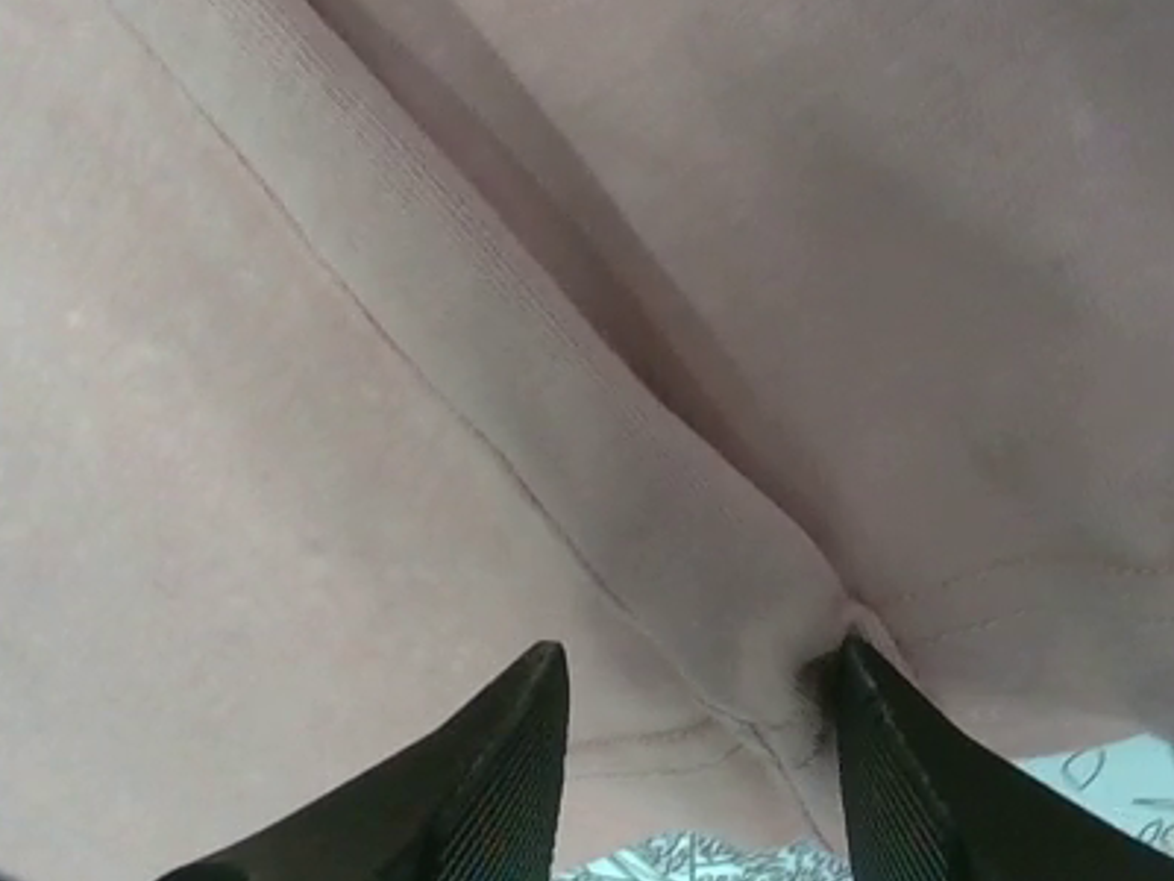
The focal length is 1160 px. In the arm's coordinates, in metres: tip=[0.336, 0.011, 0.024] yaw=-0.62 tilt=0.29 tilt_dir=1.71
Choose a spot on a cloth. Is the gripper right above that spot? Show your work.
Cloth: pixel (371, 248)
Where the gripper would land: (697, 660)
Gap right in the image ≈ -0.039 m
Gap up in the image ≈ 0.050 m
Image right, in the arm's axes = (cos(yaw), sin(yaw)) = (cos(-0.62), sin(-0.62)) = (0.814, -0.581)
Image up, in the arm's axes = (-sin(yaw), cos(yaw)) = (0.581, 0.814)
Move = gap right × image right + gap up × image up = -0.039 × (0.814, -0.581) + 0.050 × (0.581, 0.814) = (-0.003, 0.063) m
Target = tip + move = (0.336, 0.011) + (-0.003, 0.063) = (0.333, 0.074) m
Length of the move = √((-0.003)² + 0.063²) = 0.063 m
Lined up (within 0.02 m)? 0.063 ≥ 0.02, so no
